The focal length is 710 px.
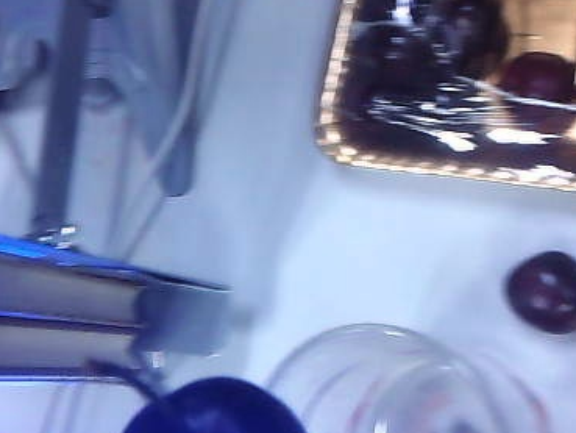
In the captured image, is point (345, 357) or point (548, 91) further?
point (345, 357)

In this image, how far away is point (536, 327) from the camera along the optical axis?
0.261 m

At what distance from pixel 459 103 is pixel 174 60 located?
0.153 m

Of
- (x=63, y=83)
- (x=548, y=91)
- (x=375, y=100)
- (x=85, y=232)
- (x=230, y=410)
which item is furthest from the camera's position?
(x=85, y=232)

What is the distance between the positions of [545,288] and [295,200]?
0.402 feet

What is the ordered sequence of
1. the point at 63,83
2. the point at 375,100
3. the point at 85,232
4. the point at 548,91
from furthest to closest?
the point at 85,232
the point at 63,83
the point at 375,100
the point at 548,91

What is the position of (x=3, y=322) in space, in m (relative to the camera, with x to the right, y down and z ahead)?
(-0.105, 0.039, 0.264)

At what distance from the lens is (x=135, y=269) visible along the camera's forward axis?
285mm

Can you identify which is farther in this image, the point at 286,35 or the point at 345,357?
the point at 286,35

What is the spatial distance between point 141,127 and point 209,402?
286 millimetres

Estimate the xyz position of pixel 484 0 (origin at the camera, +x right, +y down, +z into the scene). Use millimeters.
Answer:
(79, -87, 285)

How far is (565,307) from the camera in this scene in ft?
0.824

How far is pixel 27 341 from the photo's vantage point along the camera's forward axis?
273 millimetres

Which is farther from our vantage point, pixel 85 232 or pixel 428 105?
pixel 85 232

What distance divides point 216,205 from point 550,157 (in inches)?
6.40

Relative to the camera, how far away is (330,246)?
1.048ft

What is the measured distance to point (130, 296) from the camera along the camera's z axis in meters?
0.323

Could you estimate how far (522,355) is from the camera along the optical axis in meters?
0.271

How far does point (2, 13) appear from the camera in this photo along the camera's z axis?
41.1cm

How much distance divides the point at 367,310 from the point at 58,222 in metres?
0.144

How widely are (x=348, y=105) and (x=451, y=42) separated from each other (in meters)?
0.049

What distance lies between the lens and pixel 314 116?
31.0cm

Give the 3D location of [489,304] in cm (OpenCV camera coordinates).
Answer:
(7.9, 3.4, 28.1)
